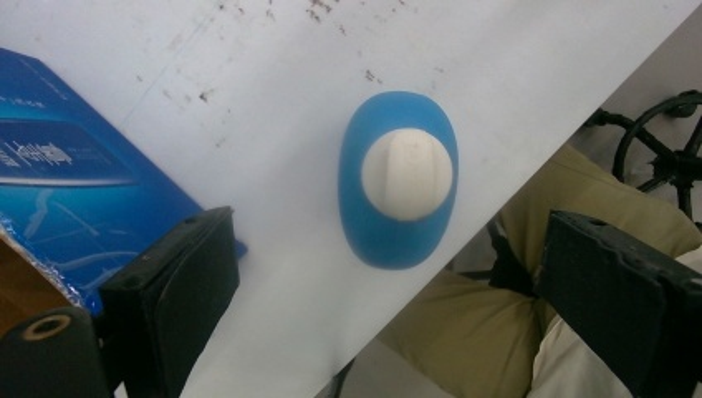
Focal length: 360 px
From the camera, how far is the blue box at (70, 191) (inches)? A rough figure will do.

8

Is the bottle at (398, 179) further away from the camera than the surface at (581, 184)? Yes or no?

No.

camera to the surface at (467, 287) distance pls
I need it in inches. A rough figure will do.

20

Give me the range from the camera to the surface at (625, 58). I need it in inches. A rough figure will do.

12

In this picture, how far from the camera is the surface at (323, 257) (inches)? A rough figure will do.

13

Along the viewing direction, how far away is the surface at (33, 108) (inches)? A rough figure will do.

10

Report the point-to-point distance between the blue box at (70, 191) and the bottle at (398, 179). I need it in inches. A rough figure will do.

8

